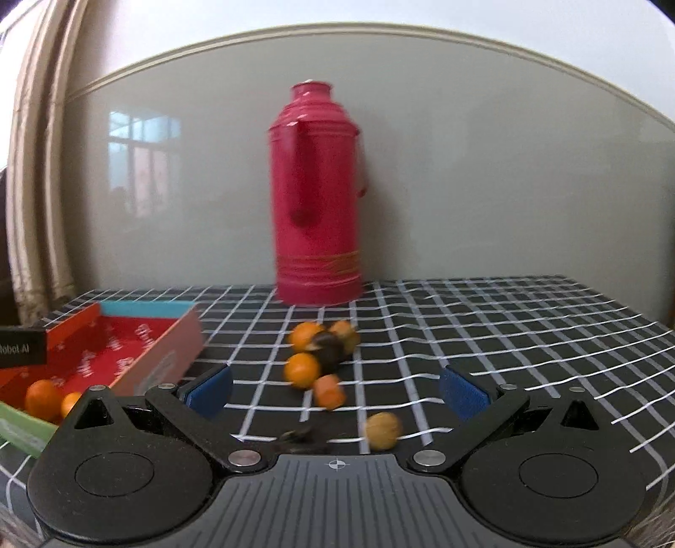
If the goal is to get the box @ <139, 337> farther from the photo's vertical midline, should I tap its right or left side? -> right
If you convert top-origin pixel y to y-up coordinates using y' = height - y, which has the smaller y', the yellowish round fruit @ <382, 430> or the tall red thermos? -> the yellowish round fruit
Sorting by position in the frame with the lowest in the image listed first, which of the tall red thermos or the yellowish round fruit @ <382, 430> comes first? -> the yellowish round fruit
